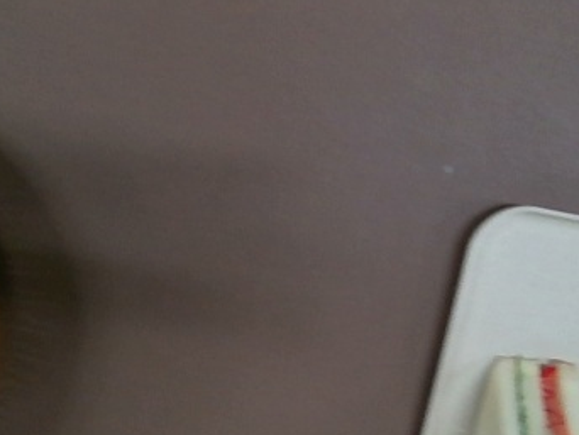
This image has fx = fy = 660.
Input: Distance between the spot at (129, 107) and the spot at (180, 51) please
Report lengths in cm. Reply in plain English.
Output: Close to 4.6 centimetres.
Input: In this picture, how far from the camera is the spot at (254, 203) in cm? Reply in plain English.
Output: Roughly 40.9 centimetres from the viewpoint.
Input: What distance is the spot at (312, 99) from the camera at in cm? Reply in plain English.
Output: About 40.1 centimetres from the camera.
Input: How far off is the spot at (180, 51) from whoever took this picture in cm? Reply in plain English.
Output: Approximately 39.7 centimetres.
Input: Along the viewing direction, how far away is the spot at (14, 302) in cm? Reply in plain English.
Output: Around 41.4 centimetres.
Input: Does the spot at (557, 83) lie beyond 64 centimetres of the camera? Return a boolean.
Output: False
